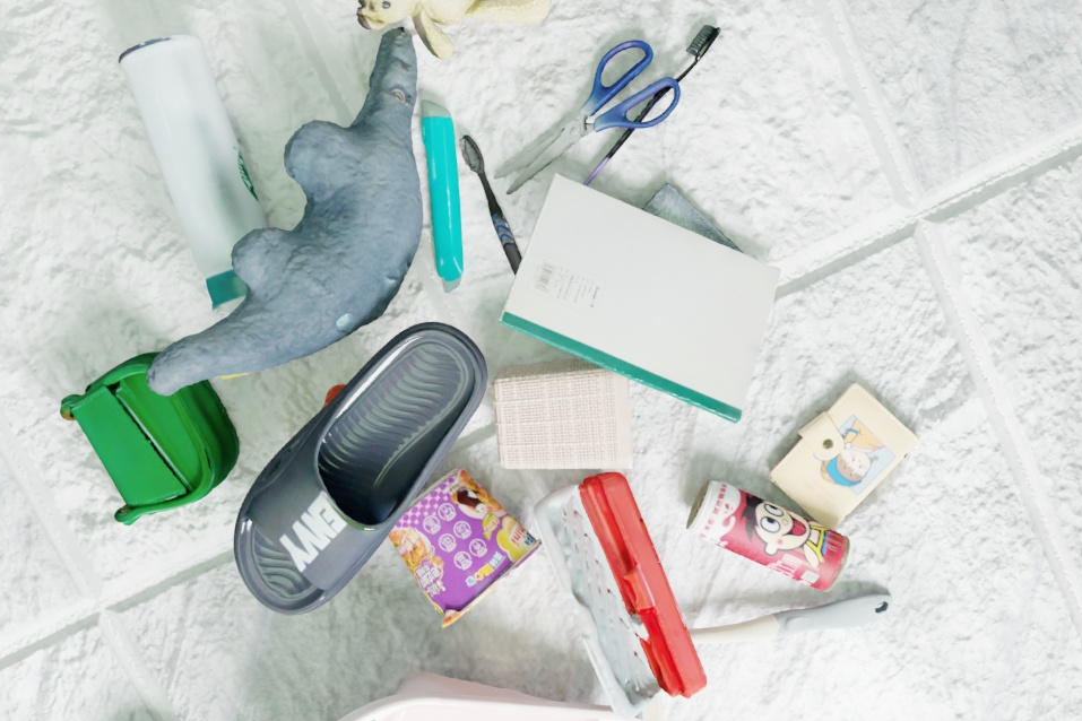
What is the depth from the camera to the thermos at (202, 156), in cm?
84.6
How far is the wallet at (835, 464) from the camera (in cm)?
91.4
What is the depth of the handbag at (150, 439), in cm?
87.9
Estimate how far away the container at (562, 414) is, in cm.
87.0
